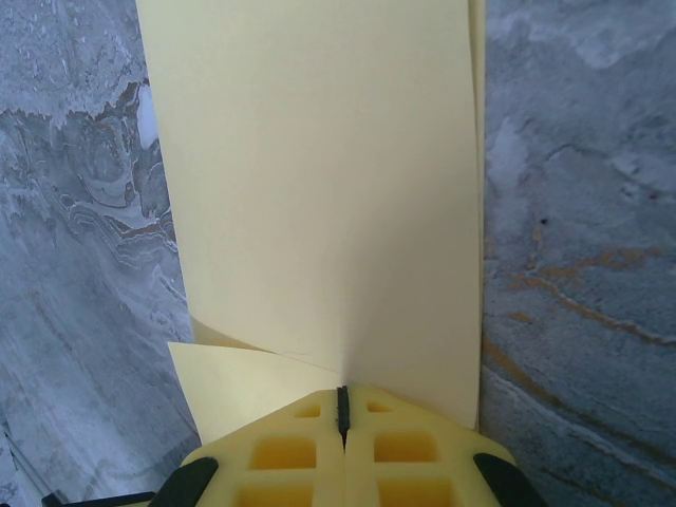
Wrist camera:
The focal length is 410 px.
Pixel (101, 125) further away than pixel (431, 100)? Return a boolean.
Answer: true
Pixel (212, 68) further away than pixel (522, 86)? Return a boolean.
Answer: true
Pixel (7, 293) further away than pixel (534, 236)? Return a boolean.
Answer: true
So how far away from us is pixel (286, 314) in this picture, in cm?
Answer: 10 cm
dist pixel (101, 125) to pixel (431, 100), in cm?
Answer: 13 cm
